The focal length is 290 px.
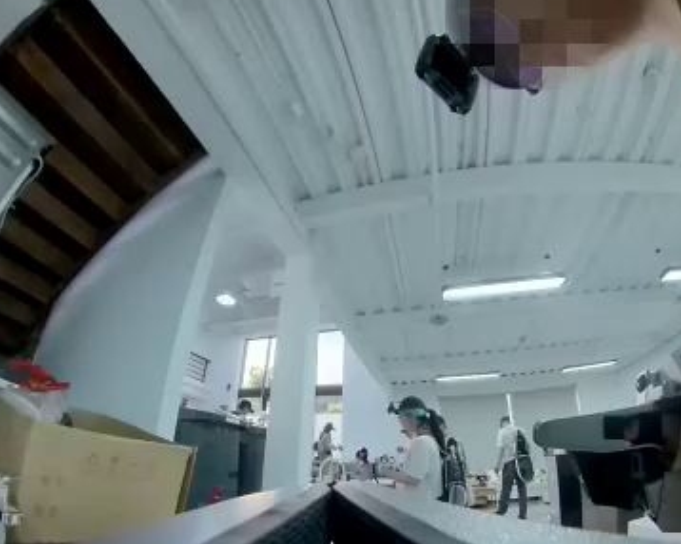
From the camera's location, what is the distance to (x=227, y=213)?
5.471 ft

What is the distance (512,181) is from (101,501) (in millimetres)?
2528

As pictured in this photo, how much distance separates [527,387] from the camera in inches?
180.60

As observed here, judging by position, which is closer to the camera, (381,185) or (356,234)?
(381,185)

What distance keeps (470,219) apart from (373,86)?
1325 millimetres

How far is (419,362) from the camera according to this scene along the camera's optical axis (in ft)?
15.472

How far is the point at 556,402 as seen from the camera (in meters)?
4.308

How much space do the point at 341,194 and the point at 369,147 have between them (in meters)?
0.411

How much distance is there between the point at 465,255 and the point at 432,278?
45.2cm

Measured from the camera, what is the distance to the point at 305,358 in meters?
1.832

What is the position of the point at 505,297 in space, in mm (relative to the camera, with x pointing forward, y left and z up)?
(3304, -2037, -254)

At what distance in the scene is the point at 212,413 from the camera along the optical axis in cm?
127.3

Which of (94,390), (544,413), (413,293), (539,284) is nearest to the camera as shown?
(94,390)

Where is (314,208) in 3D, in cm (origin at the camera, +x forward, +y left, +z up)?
(216.6, 18.8, 47.7)

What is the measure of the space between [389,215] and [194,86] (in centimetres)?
160.6

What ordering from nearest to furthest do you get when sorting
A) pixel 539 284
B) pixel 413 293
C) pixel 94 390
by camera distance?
1. pixel 94 390
2. pixel 539 284
3. pixel 413 293

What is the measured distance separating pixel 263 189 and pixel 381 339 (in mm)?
3097

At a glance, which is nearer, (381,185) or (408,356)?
(381,185)

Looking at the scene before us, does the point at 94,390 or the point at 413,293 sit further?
the point at 413,293

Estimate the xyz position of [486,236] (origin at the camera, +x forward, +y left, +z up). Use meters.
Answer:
(2.477, -1.296, 0.350)

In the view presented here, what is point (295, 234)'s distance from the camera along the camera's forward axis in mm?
2190

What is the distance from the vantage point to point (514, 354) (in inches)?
173.88

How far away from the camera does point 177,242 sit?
1.512 metres
